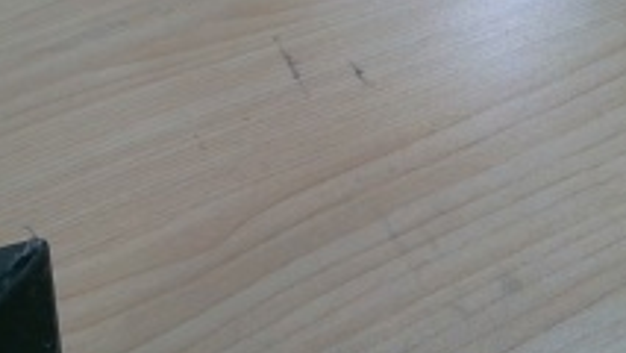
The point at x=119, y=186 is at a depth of 8.7 inches.
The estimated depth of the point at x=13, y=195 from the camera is 8.9 inches.
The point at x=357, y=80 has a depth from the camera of 9.4 inches.
